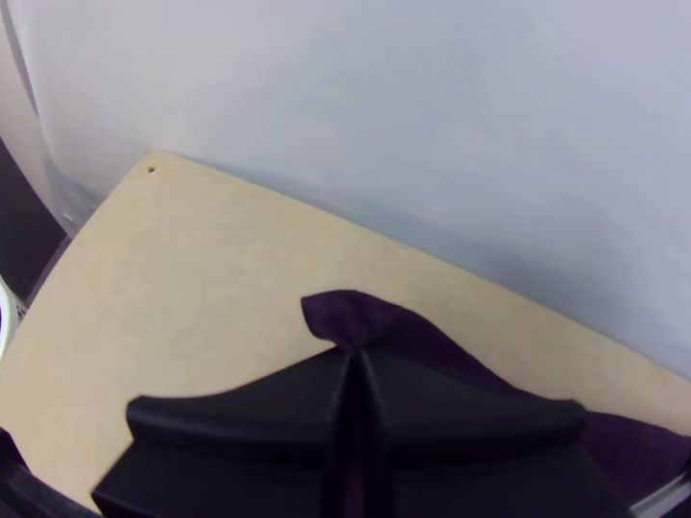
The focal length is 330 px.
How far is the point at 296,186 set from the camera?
0.281 meters

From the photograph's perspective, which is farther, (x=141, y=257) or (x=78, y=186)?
(x=78, y=186)

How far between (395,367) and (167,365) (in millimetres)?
183

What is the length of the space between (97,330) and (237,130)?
19.6 cm

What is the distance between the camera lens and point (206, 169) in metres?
0.285

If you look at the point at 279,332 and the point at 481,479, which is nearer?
the point at 481,479

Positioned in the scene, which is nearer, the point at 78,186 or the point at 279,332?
the point at 279,332

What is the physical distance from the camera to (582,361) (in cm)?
22.2

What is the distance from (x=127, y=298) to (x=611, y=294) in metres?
0.417

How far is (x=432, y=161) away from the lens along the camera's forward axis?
0.712 ft

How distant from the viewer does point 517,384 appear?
0.209m

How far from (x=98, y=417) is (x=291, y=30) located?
0.288 m

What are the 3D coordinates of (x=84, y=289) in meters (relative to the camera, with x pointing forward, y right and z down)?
(0.210, -0.215, 0.024)

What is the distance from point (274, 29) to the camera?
17.1cm

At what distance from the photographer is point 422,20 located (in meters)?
0.142

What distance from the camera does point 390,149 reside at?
0.221m

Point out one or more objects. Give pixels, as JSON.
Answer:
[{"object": "cloth", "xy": [368, 320]}]

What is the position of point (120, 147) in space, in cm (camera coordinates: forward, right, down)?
(32.0, -27.5, -13.7)
